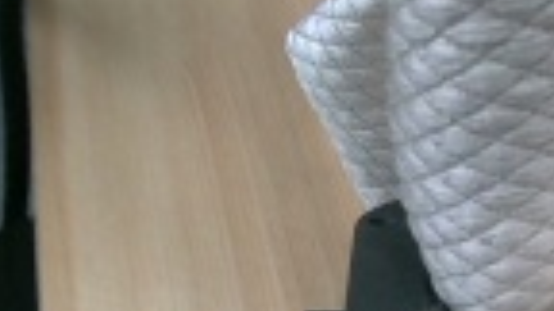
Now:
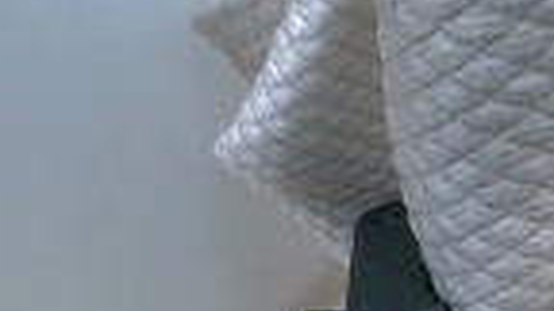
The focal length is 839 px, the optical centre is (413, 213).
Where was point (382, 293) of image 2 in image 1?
on the gripper
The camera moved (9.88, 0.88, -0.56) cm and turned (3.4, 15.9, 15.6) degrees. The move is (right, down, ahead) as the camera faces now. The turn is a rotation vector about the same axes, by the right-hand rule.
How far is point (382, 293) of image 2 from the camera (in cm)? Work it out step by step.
In image 1: it moves with the camera, so can't triangulate
Estimated depth ≈ 8.1 cm
